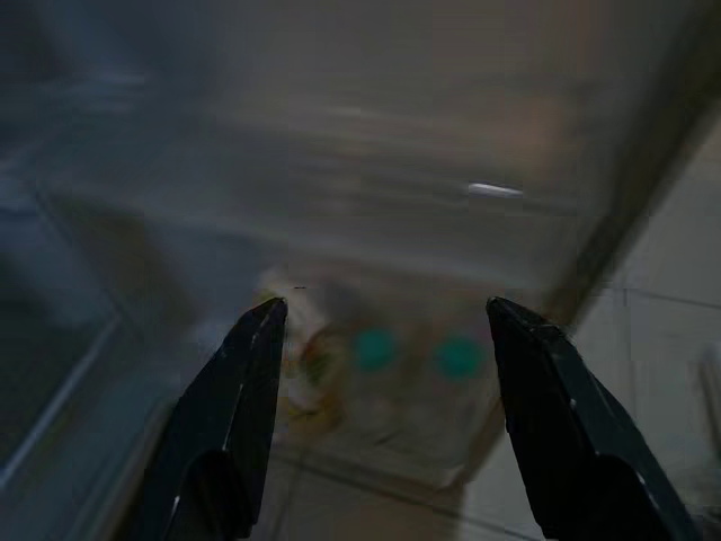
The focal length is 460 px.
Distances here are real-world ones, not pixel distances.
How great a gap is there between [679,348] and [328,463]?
2.240ft

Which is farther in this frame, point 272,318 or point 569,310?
point 569,310

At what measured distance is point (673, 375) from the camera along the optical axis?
82.9 centimetres

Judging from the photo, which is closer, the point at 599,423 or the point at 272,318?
the point at 599,423

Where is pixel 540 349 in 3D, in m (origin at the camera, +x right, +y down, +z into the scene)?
(0.033, 0.015, 0.084)

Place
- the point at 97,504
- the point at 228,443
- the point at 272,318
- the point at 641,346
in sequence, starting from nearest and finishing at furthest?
the point at 228,443, the point at 272,318, the point at 97,504, the point at 641,346

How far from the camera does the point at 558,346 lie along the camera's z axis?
0.273ft

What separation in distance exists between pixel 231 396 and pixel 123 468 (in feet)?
2.28

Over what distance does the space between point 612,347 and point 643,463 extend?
0.92 meters

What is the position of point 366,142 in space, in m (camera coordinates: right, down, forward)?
(0.002, -0.064, 0.238)

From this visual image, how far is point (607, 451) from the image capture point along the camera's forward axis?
0.07 m

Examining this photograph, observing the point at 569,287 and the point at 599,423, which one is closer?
the point at 599,423

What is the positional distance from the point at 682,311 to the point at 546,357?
101.6 cm

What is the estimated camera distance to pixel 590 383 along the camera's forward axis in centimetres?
7.6

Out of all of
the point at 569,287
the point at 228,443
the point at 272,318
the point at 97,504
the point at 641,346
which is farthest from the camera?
the point at 641,346

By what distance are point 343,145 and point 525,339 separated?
0.585 feet

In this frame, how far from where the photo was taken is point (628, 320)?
35.03 inches

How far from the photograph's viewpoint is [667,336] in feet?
2.86

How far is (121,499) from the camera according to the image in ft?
2.09

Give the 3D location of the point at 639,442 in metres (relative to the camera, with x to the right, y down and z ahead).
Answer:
(0.041, 0.026, 0.067)

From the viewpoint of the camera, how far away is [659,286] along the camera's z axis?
3.050ft

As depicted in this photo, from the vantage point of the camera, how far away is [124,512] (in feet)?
2.11
